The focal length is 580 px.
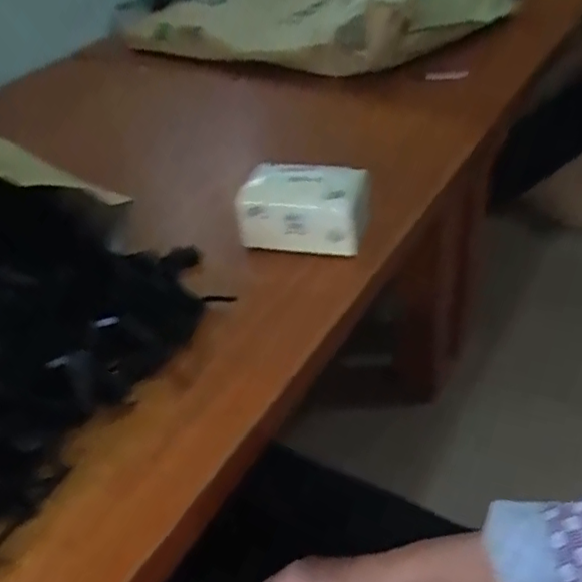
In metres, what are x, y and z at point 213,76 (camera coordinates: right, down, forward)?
(-0.158, -0.434, 1.180)

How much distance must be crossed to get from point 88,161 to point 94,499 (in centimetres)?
104.7

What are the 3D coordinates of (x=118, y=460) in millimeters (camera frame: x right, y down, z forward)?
(-143, 140, 482)

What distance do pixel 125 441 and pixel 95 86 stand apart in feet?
3.145

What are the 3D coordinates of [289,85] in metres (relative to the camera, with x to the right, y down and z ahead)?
(-0.003, -0.388, 1.102)

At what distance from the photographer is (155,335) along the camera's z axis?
1.842 feet

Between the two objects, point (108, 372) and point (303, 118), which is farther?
point (303, 118)

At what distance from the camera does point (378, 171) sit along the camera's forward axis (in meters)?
1.073

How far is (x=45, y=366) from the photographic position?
499mm

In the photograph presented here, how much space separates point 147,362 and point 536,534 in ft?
1.162

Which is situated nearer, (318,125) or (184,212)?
(318,125)

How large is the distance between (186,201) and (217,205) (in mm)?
73

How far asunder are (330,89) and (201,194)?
0.403m

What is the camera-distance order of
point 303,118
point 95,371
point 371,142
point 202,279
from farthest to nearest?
point 303,118, point 371,142, point 202,279, point 95,371

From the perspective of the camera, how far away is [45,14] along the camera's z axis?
134.6cm

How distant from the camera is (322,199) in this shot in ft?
2.013

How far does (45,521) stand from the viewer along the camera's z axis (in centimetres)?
45.1

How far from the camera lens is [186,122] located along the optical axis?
4.024 ft

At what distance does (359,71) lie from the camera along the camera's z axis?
3.311ft

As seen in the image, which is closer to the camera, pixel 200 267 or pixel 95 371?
pixel 95 371

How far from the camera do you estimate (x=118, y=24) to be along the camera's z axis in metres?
1.343

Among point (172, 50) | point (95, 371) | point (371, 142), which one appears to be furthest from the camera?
point (172, 50)

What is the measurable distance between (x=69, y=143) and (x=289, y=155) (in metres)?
0.532
